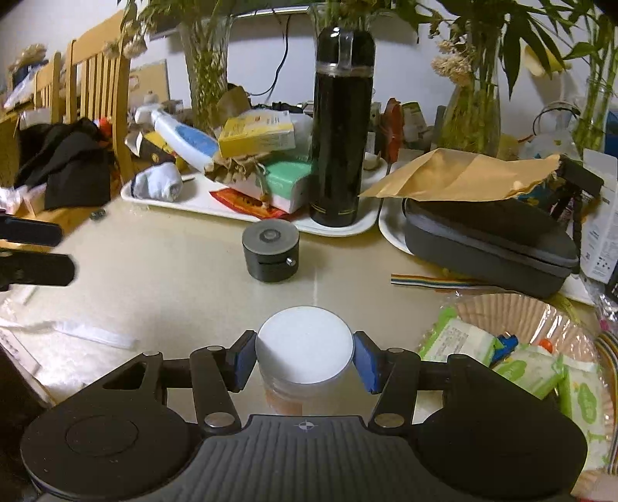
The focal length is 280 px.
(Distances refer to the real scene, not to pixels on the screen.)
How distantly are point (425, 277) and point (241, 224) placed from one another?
23.7 cm

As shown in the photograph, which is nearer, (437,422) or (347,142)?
(437,422)

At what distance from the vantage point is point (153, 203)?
38.4 centimetres

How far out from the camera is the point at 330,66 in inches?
9.37

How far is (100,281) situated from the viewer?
291 millimetres

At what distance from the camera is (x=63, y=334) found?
0.23 meters

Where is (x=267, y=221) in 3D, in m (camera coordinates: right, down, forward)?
(-0.040, -0.050, 0.307)

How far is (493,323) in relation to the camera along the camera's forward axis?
232 mm

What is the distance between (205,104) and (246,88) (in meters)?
0.61

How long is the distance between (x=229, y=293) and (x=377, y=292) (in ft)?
0.49

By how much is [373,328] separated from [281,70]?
989 mm

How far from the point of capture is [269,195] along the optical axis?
1.190ft

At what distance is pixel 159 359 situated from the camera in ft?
0.26

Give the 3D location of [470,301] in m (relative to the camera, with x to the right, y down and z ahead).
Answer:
(0.154, 0.031, 0.237)

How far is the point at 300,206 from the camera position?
36.8cm

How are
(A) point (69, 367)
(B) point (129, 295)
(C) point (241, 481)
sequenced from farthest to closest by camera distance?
(B) point (129, 295) > (A) point (69, 367) > (C) point (241, 481)

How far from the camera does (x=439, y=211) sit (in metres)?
0.26

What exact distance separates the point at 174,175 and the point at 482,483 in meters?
0.48

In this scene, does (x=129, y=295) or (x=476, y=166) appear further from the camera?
(x=129, y=295)

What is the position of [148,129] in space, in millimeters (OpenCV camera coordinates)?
(-298, -263, 448)

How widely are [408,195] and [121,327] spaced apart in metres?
0.31

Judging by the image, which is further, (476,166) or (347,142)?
(347,142)

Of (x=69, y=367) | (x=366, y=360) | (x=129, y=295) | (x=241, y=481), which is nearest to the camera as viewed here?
(x=241, y=481)
